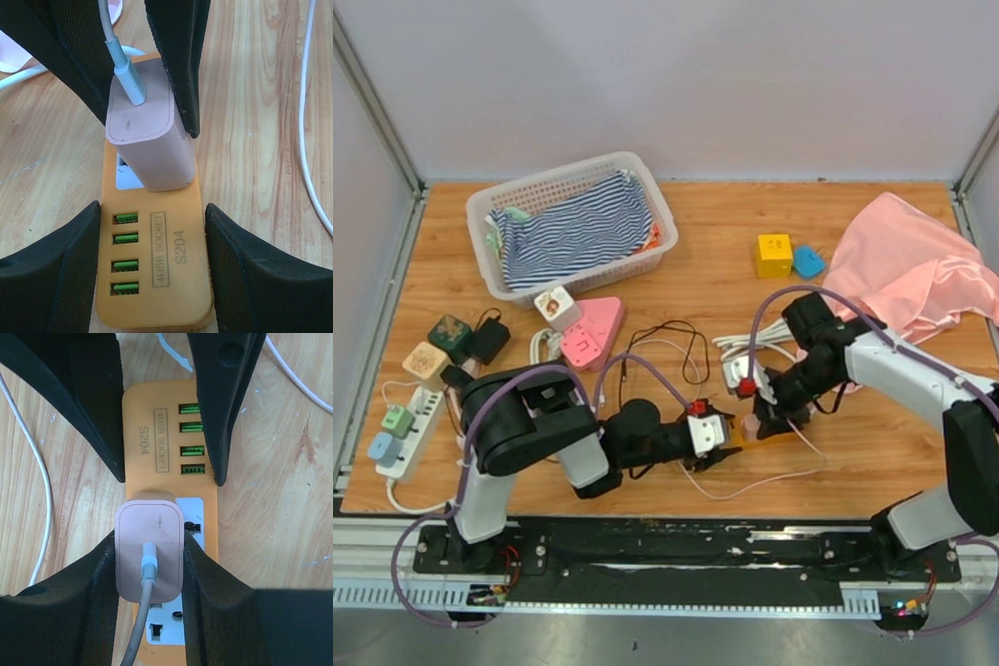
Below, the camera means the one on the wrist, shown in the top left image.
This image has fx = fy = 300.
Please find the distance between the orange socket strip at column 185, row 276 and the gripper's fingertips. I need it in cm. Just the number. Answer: 4.0
